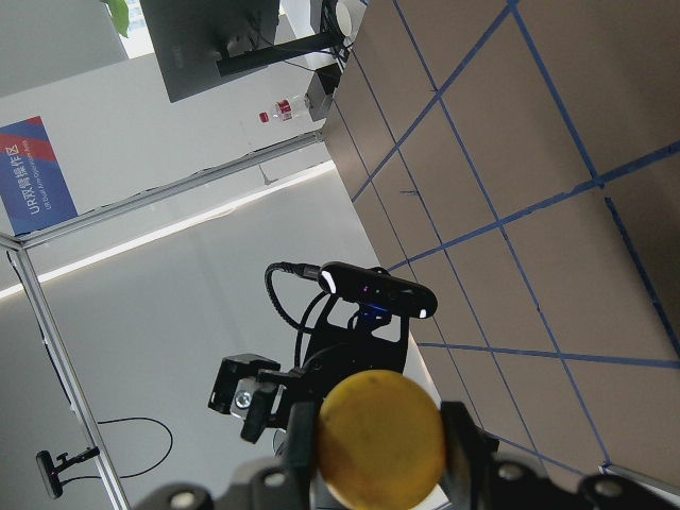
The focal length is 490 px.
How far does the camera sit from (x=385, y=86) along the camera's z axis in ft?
3.325

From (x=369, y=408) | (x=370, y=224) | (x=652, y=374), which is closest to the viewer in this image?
(x=369, y=408)

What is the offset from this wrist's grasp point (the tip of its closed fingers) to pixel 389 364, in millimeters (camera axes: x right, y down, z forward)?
(18, 12, 153)

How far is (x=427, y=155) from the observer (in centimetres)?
96.0

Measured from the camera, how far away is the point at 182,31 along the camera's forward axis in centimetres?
112.7

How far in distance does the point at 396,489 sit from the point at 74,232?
158.8cm

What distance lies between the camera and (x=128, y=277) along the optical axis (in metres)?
2.384

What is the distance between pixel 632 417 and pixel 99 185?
257.2 centimetres

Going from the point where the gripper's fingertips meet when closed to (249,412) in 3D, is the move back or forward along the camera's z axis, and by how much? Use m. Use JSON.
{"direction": "forward", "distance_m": 0.076}

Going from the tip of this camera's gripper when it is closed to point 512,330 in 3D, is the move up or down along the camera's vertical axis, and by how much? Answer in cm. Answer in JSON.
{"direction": "down", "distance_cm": 8.4}

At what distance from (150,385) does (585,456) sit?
199.9 cm

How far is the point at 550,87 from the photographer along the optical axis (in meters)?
0.599

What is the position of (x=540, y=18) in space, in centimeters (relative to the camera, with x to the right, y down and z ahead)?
(23.0, -27.5, 57.2)

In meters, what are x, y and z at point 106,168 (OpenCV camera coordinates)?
(-1.228, -0.453, 2.577)

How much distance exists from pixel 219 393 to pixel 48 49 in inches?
121.05

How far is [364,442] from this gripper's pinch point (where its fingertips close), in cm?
2.5

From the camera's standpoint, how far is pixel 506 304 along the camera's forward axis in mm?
907

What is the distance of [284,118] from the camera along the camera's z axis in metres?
1.527

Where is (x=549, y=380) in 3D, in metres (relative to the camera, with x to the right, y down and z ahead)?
(0.365, 0.222, 0.869)

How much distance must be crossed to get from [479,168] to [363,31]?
41.0cm

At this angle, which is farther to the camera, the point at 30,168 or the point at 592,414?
the point at 30,168

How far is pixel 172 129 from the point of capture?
264.9 centimetres

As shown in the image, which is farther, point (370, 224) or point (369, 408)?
point (370, 224)

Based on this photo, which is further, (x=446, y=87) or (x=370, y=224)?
(x=370, y=224)

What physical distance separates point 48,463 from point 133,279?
1.237m

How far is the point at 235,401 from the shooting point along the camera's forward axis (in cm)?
25.1

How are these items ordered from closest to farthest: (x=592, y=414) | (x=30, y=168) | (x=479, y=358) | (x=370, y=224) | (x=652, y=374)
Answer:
1. (x=652, y=374)
2. (x=592, y=414)
3. (x=479, y=358)
4. (x=370, y=224)
5. (x=30, y=168)
